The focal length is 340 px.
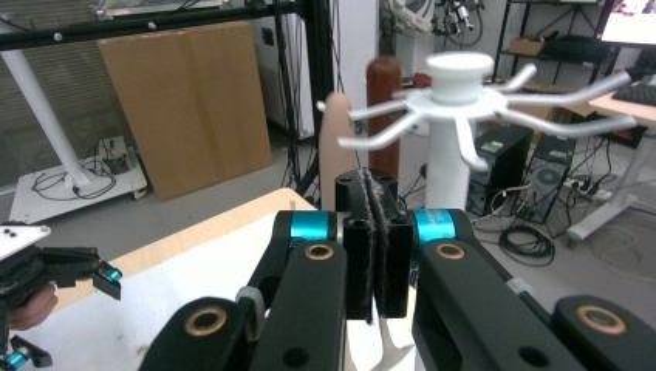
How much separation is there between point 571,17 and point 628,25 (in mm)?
1580

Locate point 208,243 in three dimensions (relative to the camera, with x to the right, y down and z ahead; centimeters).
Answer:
(-24.8, 12.0, 69.4)

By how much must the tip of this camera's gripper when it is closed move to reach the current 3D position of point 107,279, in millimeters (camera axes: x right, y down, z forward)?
(-268, 102, 279)

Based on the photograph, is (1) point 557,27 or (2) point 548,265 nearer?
(2) point 548,265

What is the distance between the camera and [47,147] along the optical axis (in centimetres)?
221.7

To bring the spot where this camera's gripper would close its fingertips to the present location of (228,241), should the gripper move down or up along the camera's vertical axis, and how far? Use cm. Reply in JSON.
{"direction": "down", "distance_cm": 10.9}

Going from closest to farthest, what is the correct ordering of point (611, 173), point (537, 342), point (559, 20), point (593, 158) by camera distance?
1. point (537, 342)
2. point (611, 173)
3. point (593, 158)
4. point (559, 20)

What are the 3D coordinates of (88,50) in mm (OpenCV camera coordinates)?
(-1511, -856, 2104)

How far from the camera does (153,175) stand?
1.90 metres

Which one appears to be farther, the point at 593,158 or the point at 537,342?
the point at 593,158

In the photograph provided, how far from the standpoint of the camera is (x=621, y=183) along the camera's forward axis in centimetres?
153.6

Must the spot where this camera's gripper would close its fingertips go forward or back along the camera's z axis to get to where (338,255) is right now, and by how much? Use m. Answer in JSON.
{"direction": "back", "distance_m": 0.044}

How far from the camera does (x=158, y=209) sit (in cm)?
190.9

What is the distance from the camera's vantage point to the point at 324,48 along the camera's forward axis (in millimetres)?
1336

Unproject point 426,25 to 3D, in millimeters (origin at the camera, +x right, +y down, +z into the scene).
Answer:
(777, -1268, 2644)

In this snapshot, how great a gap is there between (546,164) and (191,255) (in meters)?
1.50

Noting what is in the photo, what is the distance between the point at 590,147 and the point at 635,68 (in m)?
0.68

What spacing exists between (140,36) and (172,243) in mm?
1294

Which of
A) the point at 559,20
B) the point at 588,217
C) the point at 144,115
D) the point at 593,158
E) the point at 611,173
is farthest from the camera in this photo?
the point at 559,20

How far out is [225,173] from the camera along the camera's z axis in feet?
6.94

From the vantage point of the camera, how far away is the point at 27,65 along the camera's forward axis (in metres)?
1.69

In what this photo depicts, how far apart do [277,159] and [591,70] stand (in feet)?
7.87

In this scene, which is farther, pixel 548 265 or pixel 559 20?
pixel 559 20

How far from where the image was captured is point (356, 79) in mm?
2473

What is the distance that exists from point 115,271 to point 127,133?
242.6cm

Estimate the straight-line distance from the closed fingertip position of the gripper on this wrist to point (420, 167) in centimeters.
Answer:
214.2

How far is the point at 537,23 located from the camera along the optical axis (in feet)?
8.95
